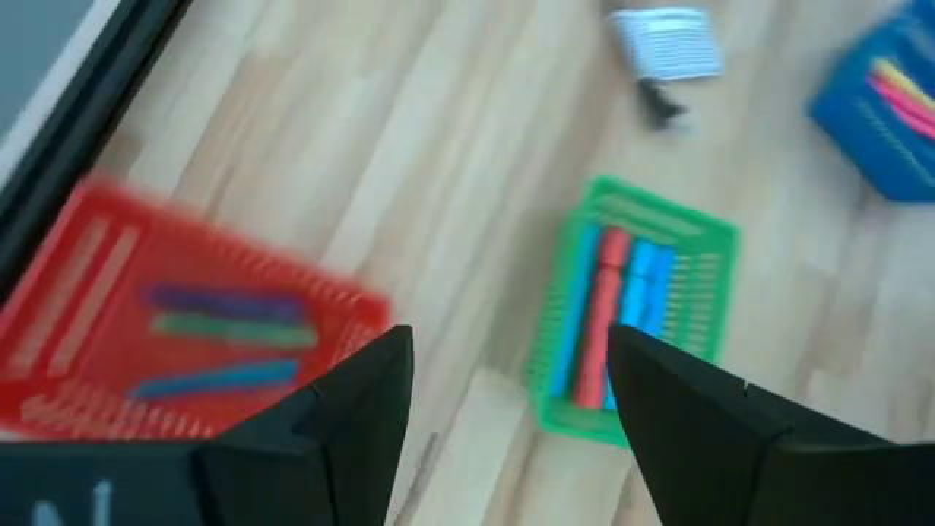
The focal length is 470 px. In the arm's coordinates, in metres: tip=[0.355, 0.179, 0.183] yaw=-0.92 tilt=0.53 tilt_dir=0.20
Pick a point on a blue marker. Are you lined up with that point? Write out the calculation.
Blue marker: at (586, 256)
Going straight down, the gripper lands at: (411, 335)
Error right in the image ≈ 0.114 m
Error up in the image ≈ 0.053 m
Image right, in the arm's axes = (cos(yaw), sin(yaw)) = (cos(-0.92), sin(-0.92)) = (0.606, -0.796)
Image up, in the arm's axes = (-sin(yaw), cos(yaw)) = (0.796, 0.606)
Move = error right × image right + error up × image up = 0.114 × (0.606, -0.796) + 0.053 × (0.796, 0.606) = (0.111, -0.059) m
Goal = tip + move = (0.355, 0.179) + (0.111, -0.059) = (0.466, 0.120) m
Length of the move = √(0.111² + (-0.059)²) = 0.126 m
Lined up (within 0.02 m)? 0.126 ≥ 0.02, so no
